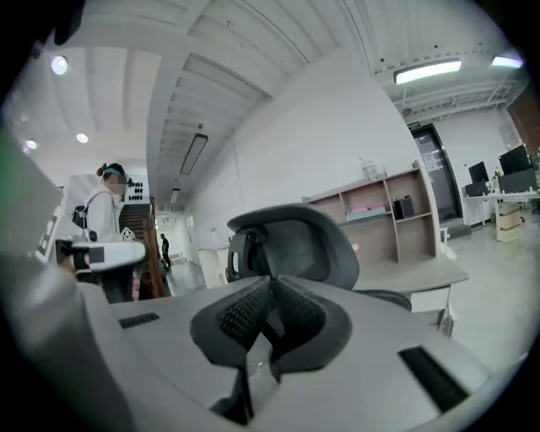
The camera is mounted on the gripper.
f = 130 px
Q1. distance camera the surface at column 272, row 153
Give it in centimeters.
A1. about 138.0 centimeters

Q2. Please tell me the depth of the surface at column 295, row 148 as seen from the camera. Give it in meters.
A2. about 1.180 meters

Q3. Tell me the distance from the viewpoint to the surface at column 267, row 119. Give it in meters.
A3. about 1.405 meters

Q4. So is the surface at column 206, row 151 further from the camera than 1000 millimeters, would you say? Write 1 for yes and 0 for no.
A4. 1

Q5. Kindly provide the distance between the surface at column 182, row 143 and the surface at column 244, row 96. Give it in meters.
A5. about 1.357 meters

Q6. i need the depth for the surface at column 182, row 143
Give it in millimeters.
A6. about 1833 millimeters

